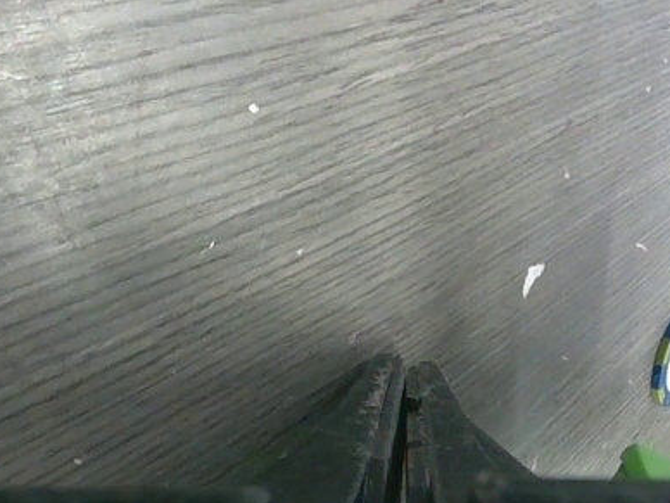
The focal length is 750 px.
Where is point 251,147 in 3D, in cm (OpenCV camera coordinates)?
(-1.2, -1.5, 10.9)

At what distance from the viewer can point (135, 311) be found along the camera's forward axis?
0.338 ft

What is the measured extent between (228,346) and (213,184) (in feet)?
0.085

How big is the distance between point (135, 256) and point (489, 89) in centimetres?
7.8

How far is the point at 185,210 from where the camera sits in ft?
0.341

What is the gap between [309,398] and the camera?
13.3cm

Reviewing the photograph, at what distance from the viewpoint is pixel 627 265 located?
21.4cm

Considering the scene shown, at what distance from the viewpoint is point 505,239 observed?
163 mm

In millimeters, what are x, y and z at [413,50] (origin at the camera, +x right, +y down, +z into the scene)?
(14, -34, 127)

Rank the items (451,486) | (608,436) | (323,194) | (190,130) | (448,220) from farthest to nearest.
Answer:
(608,436) → (448,220) → (323,194) → (190,130) → (451,486)

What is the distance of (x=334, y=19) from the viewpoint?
0.113 m

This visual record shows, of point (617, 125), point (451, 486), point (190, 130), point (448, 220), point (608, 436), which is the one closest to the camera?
point (451, 486)

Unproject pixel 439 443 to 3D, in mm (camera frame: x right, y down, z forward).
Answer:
(13, 24, 92)

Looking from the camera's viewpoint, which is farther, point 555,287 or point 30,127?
point 555,287

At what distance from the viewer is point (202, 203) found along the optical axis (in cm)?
10.6

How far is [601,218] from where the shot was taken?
194mm

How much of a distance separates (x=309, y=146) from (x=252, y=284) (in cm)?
2.3

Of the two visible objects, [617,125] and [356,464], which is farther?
[617,125]

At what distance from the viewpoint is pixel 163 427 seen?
112 mm

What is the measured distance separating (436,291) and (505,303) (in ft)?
0.092

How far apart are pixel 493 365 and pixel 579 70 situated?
0.232ft

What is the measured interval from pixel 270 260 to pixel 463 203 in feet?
0.160

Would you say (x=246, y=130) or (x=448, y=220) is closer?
(x=246, y=130)
